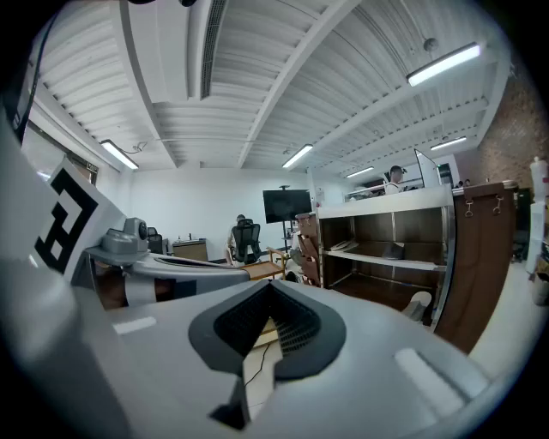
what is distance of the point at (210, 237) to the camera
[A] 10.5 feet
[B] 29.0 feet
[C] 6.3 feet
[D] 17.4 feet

A

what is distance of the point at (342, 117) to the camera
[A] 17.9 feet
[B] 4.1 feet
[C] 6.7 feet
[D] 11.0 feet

C

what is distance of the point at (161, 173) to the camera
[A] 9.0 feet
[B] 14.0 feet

A

